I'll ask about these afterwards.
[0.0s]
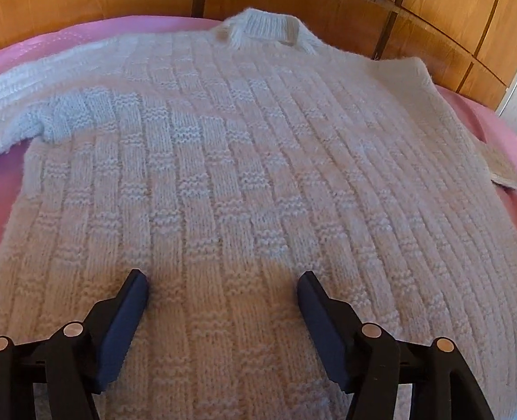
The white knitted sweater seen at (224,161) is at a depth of one hundred fifty-two millimetres.
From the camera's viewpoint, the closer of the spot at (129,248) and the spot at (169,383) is the spot at (169,383).
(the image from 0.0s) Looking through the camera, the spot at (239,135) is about one hundred sixty-seven millimetres away.
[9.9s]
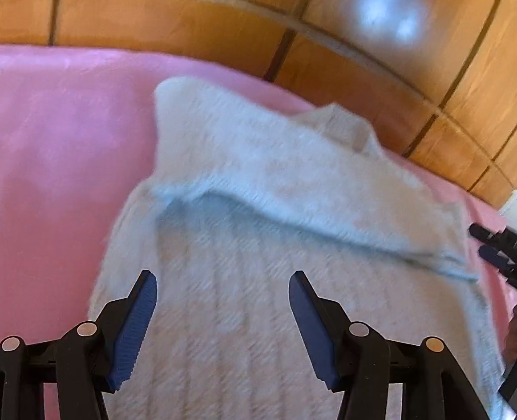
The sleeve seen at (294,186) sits two hundred ten millimetres from the camera.
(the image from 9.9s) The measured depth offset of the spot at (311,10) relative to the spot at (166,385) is two hundred twenty-seven millimetres.
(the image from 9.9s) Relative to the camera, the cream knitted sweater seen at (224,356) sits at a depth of one hundred twenty-five millimetres.
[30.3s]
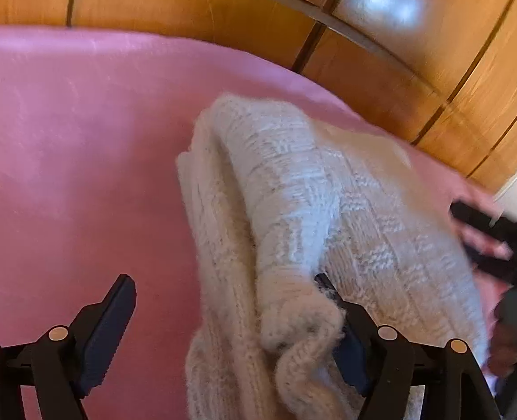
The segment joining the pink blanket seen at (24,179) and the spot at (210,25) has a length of three hundred fifty-two millimetres.
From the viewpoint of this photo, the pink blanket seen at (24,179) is one hundred forty-four millimetres away.
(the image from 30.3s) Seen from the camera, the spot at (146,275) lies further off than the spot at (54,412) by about one hundred twenty-four millimetres.
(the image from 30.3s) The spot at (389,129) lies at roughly five hundred eighty-eight millimetres from the camera.
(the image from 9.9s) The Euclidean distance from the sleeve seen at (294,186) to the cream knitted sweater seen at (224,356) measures one hundred thirty-three millimetres.
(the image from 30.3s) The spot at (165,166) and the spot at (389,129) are five hundred sixty-seven millimetres apart.
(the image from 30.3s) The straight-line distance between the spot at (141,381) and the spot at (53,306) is sixty-six millimetres.
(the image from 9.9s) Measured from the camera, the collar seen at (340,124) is three hundred forty-eight millimetres away.
